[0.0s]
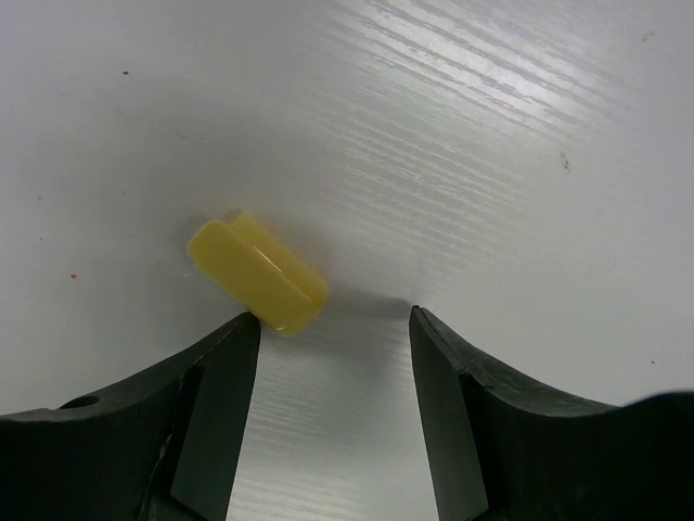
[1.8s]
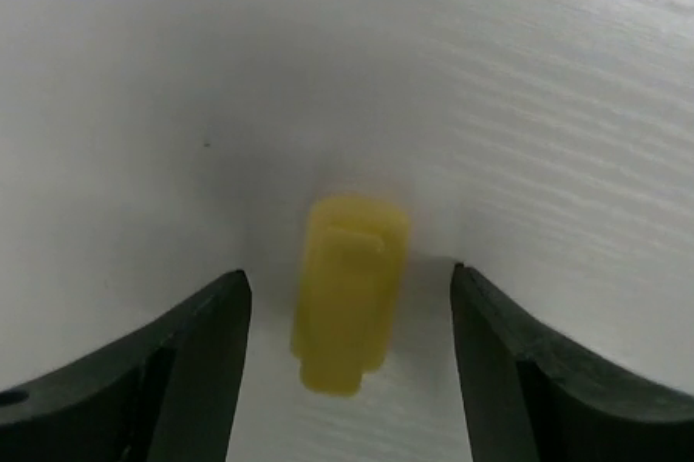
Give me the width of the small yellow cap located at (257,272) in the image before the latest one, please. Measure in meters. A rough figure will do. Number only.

0.02

